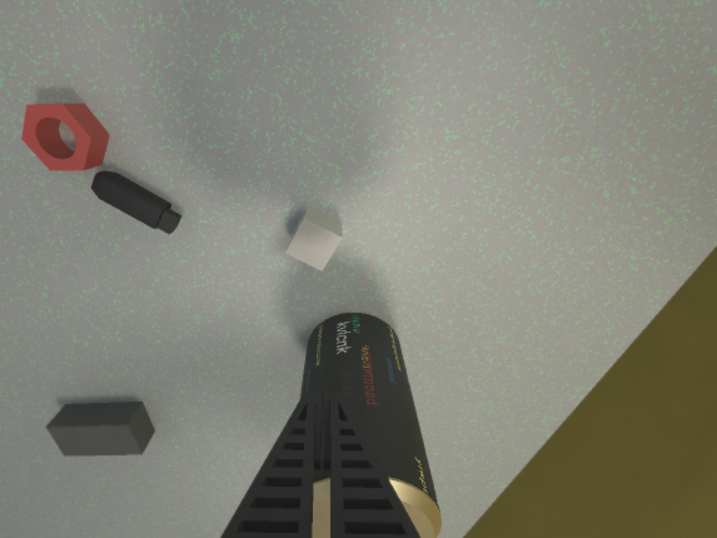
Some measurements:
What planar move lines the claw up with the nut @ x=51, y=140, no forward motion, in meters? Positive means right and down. [-0.147, -0.076]
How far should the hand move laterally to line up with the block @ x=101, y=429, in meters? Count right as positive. -0.170
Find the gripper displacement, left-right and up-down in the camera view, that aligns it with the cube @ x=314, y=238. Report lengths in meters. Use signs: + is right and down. [-0.005, -0.029]
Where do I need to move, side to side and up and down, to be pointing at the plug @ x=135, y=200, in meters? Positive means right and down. [-0.105, -0.046]
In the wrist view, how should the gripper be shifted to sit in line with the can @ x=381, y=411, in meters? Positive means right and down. [+0.027, +0.031]
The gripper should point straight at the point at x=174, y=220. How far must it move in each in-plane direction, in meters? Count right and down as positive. [-0.087, -0.034]
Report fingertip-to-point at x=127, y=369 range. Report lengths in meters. 0.210
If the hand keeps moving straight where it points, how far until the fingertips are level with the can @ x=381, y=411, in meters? 0.020
